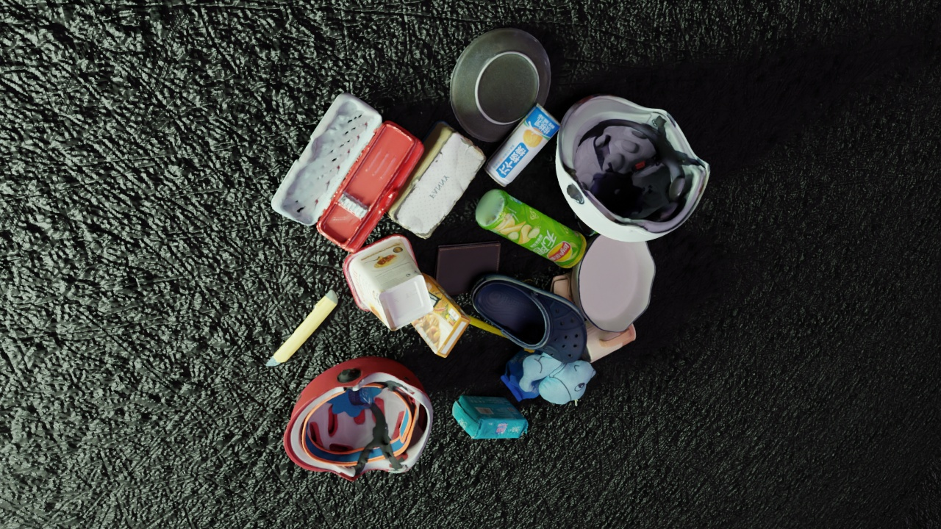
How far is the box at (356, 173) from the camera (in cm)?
98.8
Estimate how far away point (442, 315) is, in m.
1.092
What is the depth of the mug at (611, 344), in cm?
136.1
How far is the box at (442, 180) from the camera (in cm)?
104.8
